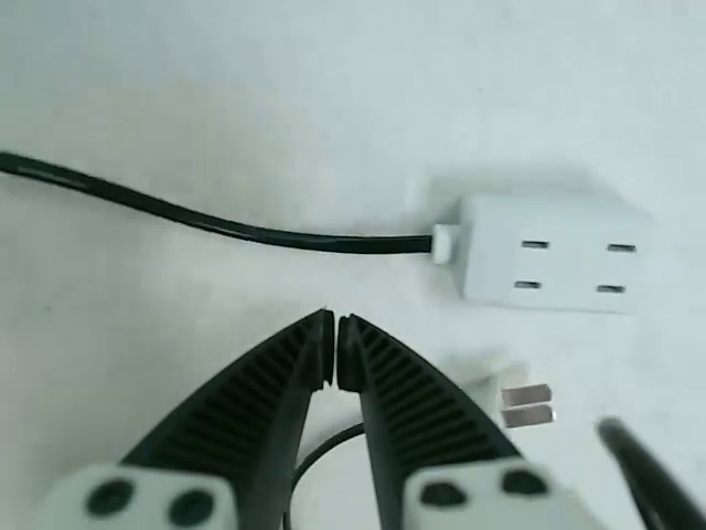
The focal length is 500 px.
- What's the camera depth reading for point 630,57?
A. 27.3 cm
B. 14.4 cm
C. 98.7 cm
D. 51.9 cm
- B
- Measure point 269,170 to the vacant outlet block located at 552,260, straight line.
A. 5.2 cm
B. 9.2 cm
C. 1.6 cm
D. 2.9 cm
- B
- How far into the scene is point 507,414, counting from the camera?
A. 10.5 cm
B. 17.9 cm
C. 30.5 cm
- B
